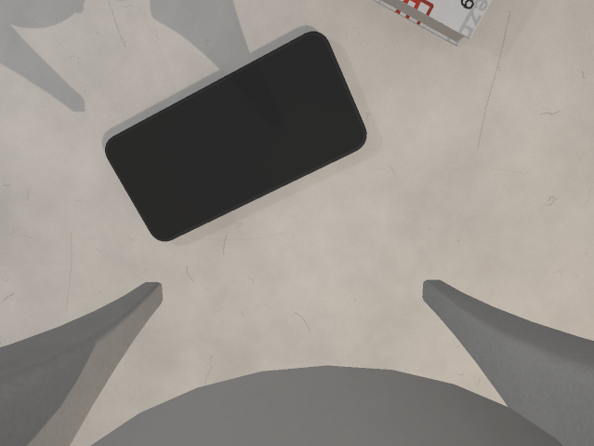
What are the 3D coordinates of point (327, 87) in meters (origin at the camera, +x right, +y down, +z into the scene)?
(0.017, -0.074, 0.201)

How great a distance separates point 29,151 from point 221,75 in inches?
4.96

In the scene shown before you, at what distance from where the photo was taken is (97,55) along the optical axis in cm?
20.6

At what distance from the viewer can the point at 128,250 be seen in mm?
231

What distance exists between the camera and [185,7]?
0.656ft

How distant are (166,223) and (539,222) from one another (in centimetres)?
22.5

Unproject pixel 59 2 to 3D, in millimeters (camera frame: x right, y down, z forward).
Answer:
(-132, -122, 200)

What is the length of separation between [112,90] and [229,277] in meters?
0.131

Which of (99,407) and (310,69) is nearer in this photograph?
(310,69)

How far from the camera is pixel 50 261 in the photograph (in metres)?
0.233

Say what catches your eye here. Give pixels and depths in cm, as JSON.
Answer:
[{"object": "phone", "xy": [239, 138], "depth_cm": 20.7}]

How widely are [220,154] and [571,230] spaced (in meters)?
0.215

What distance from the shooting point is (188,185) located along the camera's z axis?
21.3 cm

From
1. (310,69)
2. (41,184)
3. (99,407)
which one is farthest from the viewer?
(99,407)

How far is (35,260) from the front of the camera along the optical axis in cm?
23.3

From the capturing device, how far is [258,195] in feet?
0.704

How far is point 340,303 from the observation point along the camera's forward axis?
0.781ft

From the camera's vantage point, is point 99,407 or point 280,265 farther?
point 99,407
